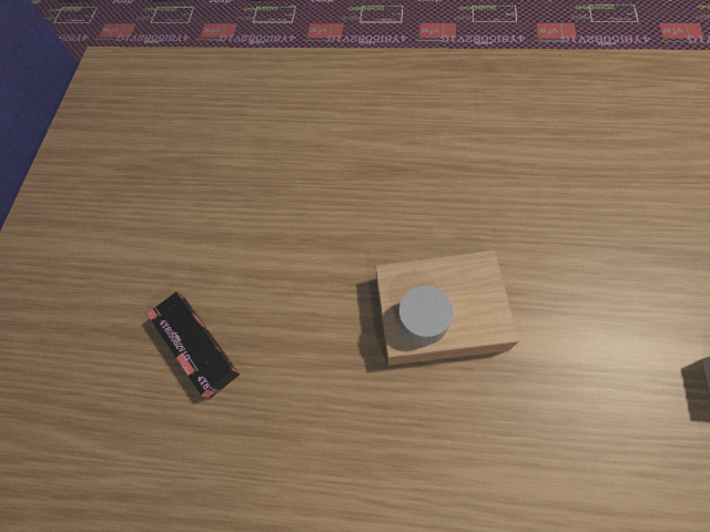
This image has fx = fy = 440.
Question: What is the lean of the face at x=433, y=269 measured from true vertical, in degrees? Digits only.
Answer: 90

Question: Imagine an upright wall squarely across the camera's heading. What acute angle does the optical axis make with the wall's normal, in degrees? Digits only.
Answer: 66

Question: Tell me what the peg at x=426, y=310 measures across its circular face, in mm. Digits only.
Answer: 41

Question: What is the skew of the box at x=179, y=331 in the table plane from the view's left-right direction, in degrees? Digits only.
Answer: 50

